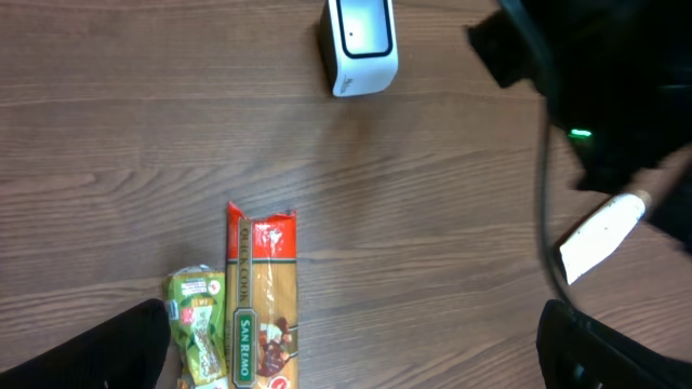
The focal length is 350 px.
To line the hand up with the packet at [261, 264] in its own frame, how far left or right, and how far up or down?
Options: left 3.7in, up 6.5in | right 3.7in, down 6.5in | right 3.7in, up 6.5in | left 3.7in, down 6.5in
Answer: left 3.7in, down 6.5in
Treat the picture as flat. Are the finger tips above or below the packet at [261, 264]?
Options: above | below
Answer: below
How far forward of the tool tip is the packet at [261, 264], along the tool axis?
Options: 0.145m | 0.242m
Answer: 0.242m
